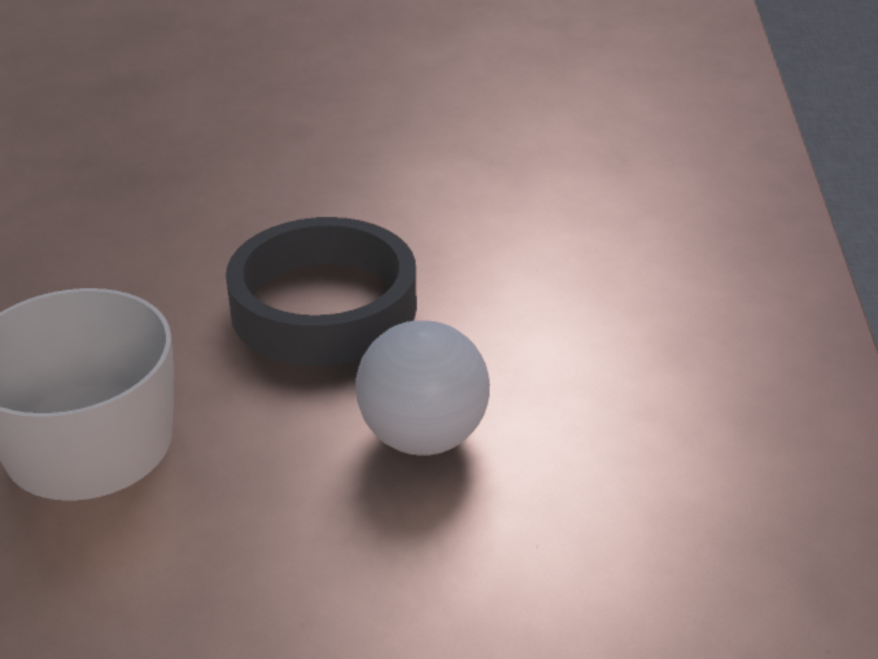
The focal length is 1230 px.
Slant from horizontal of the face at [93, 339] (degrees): 83 degrees
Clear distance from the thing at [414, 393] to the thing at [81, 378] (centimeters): 7.7 cm
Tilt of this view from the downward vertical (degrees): 52 degrees
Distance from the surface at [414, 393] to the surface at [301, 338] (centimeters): 9.5 cm
